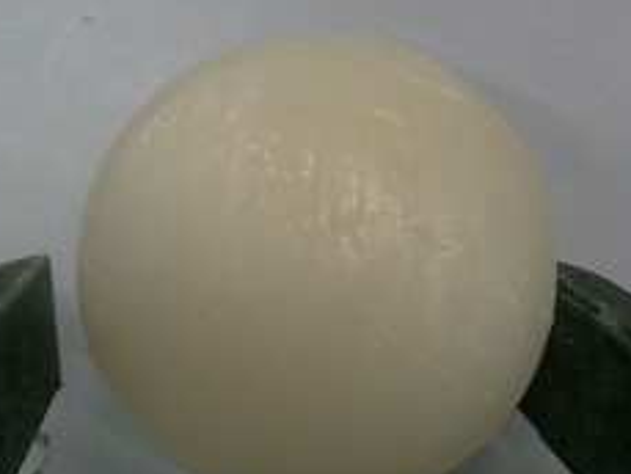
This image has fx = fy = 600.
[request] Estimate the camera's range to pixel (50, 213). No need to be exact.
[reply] I'd estimate 11 centimetres.
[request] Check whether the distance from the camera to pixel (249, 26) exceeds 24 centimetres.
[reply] no
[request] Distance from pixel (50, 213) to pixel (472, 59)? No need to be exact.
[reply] 8 centimetres or so.
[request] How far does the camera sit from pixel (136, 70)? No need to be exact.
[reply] Depth: 11 centimetres.
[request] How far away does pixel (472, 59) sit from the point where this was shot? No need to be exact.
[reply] Around 12 centimetres.
